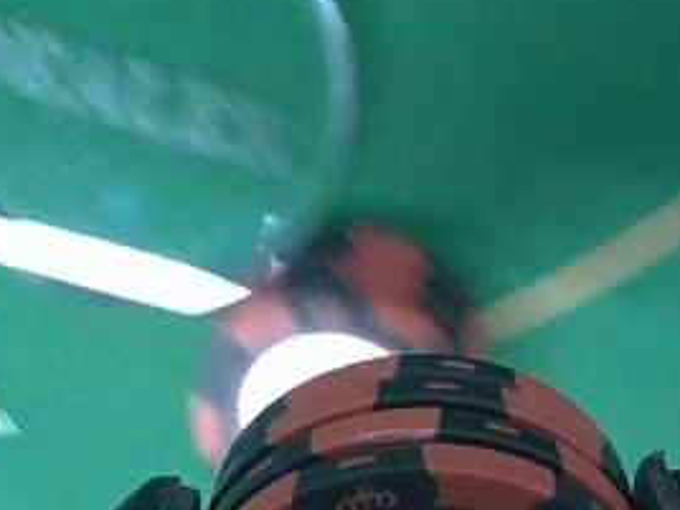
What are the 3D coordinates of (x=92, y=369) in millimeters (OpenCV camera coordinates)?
(-38, 17, 157)

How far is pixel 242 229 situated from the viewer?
14.3 cm

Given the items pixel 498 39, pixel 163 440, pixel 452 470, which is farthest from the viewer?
pixel 163 440

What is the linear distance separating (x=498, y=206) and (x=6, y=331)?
77 millimetres

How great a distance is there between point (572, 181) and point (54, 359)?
8.3 centimetres

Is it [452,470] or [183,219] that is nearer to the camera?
[452,470]

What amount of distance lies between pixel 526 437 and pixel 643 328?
6.9cm

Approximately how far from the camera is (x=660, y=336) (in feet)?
0.467

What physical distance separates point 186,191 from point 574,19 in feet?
0.193

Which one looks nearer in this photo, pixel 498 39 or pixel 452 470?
pixel 452 470

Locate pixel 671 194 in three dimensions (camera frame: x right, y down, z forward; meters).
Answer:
(0.046, -0.008, 0.135)

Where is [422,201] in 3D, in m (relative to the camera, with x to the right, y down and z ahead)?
(0.012, -0.008, 0.140)

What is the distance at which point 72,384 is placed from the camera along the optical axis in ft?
0.519

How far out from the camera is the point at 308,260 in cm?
13.7

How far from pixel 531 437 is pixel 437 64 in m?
0.066

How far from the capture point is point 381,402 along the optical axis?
0.083 meters

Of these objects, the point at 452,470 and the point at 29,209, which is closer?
the point at 452,470

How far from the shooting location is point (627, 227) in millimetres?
137

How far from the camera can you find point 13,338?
0.156m

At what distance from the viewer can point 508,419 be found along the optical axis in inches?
3.21

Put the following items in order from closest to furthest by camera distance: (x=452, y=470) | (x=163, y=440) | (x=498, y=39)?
(x=452, y=470) → (x=498, y=39) → (x=163, y=440)

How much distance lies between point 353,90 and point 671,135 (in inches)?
1.72

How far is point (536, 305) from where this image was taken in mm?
143
